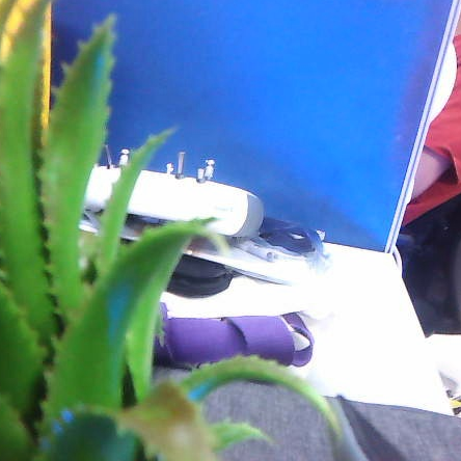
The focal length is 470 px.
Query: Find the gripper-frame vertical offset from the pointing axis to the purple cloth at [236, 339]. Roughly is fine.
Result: It's 16 centimeters down in the gripper's frame.
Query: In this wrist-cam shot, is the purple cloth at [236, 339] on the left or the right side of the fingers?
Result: The purple cloth at [236, 339]? right.
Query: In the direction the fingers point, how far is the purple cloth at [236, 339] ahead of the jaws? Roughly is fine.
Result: 18 centimeters along the approach axis.
